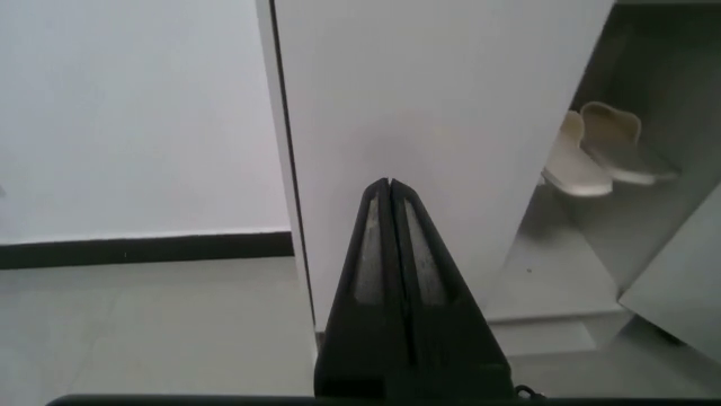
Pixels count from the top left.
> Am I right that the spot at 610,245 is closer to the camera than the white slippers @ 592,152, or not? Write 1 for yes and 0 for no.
0
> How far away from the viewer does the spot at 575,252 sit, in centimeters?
64.1 cm
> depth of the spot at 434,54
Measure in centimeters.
27.3 cm
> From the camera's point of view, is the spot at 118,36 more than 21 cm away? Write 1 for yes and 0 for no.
1
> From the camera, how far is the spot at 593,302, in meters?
0.571 m
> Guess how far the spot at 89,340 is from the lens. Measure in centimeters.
67.0 cm
